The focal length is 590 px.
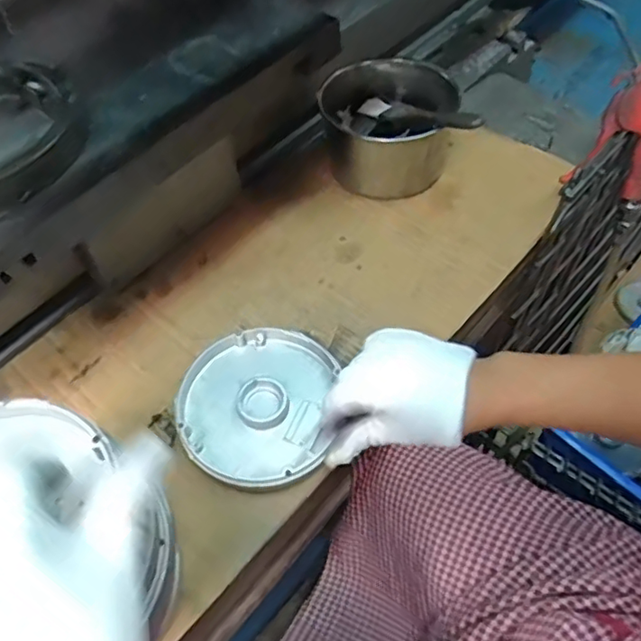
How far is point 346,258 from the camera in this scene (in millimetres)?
601

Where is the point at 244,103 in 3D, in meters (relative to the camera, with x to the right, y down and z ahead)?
(-0.074, -0.212, 0.573)

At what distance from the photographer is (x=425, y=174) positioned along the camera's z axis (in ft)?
2.12

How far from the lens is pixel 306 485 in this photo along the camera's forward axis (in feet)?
1.51

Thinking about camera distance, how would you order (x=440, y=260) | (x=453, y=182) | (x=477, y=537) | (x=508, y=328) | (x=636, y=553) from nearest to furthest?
1. (x=636, y=553)
2. (x=477, y=537)
3. (x=440, y=260)
4. (x=453, y=182)
5. (x=508, y=328)

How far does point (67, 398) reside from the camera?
522mm

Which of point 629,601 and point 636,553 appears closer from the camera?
point 629,601

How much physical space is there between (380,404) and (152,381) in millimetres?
217

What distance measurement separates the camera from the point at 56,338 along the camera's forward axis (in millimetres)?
559

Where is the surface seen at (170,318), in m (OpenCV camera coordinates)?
(-0.143, -0.002, 0.563)

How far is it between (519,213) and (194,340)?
365 millimetres

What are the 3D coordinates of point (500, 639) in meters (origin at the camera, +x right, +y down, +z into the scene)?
(0.143, 0.253, 0.465)

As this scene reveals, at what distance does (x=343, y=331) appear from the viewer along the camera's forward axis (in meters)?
0.55

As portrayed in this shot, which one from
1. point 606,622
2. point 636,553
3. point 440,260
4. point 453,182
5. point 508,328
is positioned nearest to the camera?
point 606,622

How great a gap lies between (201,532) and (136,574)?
0.21 meters

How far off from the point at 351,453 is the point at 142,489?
8.24 inches

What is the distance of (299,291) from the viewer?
0.58 m

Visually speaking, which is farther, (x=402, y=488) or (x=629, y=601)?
(x=402, y=488)

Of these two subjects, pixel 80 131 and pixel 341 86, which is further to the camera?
pixel 341 86

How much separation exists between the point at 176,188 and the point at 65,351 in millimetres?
186

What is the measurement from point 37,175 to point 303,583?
0.90m

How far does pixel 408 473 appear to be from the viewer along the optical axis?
1.994ft

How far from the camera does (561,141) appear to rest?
0.71 m
